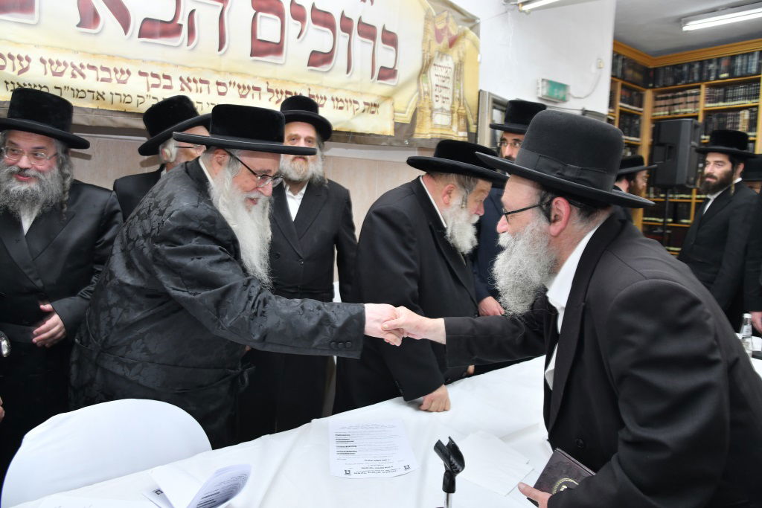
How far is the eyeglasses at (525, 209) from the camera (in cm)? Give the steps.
Edge pixels: (501, 214), (547, 203)
Actual size ≈ 9.8 cm
Size in pixels = √((547 − 501)² + (214 − 203)²) = 47 px
Focal length ≈ 510 px
Depth = focal length × actual size ÷ size in pixels = 510 × 9.8 ÷ 47 = 106.3 cm
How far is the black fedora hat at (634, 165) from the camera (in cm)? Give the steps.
Edge pixels: (617, 174), (656, 165)
Actual size ≈ 26.7 cm
Size in pixels = √((656 − 617)² + (174 − 165)²) = 40 px
Depth = focal length × actual size ÷ size in pixels = 510 × 26.7 ÷ 40 = 340.4 cm
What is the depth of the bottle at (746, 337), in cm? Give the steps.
Edge pixels: (748, 313), (748, 355)
Actual size ≈ 17.1 cm
Size in pixels = 355 − 313 = 42 px
Depth = focal length × actual size ÷ size in pixels = 510 × 17.1 ÷ 42 = 207.6 cm
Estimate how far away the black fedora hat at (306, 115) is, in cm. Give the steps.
Edge pixels: (281, 104), (332, 131)
Actual size ≈ 25.7 cm
Size in pixels = √((332 − 281)² + (131 − 104)²) = 58 px
Depth = focal length × actual size ÷ size in pixels = 510 × 25.7 ÷ 58 = 226.0 cm
